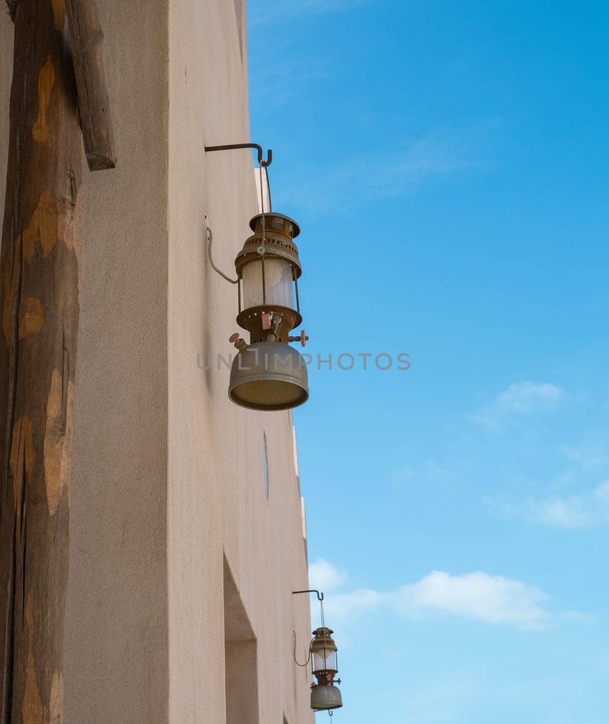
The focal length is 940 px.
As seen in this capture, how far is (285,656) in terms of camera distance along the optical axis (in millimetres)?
7827

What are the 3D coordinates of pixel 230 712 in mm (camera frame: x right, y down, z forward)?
(-400, 1898, 5094)

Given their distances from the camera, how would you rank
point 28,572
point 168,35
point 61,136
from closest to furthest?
point 28,572 → point 61,136 → point 168,35

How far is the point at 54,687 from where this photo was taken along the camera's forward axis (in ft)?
6.70

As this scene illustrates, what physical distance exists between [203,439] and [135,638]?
1092 mm

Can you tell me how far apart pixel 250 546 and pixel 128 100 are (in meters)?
2.73

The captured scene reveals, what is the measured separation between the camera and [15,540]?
212 cm

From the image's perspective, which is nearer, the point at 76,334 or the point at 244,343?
the point at 76,334

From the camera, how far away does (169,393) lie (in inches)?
116

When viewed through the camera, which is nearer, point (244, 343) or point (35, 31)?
point (35, 31)

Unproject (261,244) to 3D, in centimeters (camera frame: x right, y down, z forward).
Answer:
(-17, -47, 378)

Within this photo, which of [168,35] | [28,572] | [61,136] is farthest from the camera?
[168,35]

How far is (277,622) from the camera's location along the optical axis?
6794 mm

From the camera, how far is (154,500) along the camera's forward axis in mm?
2783

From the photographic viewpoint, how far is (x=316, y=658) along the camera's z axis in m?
9.56

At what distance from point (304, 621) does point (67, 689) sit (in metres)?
9.67

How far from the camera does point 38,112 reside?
252 cm

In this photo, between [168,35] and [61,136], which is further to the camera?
[168,35]

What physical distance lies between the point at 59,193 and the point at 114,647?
1248 millimetres

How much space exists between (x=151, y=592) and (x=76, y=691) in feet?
1.07

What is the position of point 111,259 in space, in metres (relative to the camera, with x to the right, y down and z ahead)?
(-0.64, -0.34, 3.11)

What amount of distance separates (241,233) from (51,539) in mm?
4151

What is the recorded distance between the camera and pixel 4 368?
2285 millimetres
